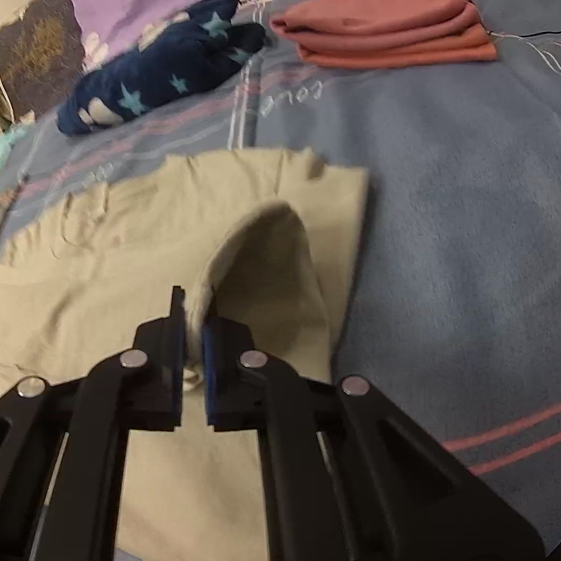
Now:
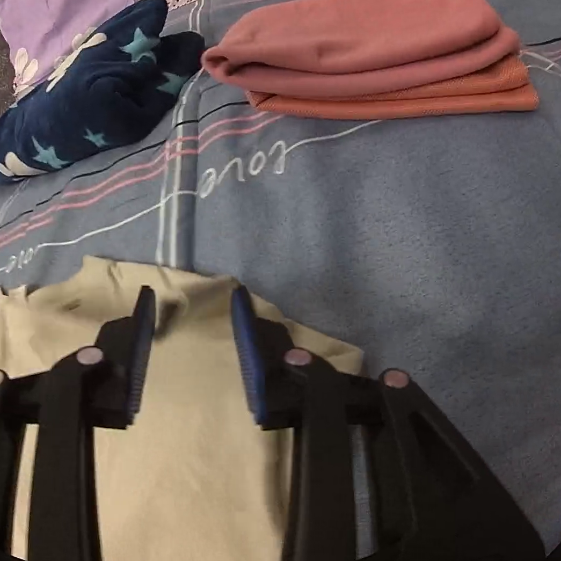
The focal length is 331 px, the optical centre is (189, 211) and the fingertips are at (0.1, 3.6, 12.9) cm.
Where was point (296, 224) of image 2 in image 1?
[327, 125]
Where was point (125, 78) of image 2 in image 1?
[205, 45]
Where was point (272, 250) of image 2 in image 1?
[310, 140]
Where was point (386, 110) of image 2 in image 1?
[389, 61]
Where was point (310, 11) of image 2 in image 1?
[343, 1]
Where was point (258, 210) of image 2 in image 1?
[301, 119]
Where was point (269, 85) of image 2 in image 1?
[312, 41]
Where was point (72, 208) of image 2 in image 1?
[152, 133]
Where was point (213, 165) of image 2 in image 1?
[271, 95]
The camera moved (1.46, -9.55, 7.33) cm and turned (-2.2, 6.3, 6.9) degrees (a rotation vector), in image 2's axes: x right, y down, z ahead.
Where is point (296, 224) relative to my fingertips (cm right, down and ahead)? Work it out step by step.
In image 1: (327, 125)
Lens distortion: too large to triangulate
Depth ≈ 16.5 cm
Right of the camera ≈ 5.5 cm
Down from the camera ≈ 0.7 cm
From the fingertips = (right, down, depth) - fingertips = (5.5, 0.7, 16.5) - (0.1, 3.6, 12.9) = (5.4, -2.9, 3.6) cm
Between the fingers? no
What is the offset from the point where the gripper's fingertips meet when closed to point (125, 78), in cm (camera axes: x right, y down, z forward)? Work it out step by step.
In image 1: (205, 45)
Lens distortion: too large to triangulate
Depth ≈ 29.3 cm
Right of the camera ≈ -6.1 cm
Down from the camera ≈ -12.6 cm
From the fingertips = (right, down, depth) - fingertips = (-6.1, -12.6, 29.3) - (0.1, 3.6, 12.9) = (-6.2, -16.2, 16.4) cm
Between the fingers? no
